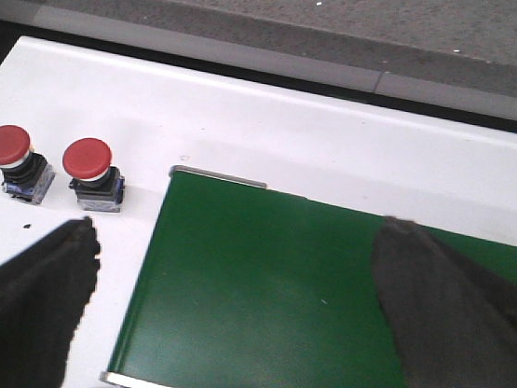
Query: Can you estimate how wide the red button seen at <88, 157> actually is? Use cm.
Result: 3.7 cm
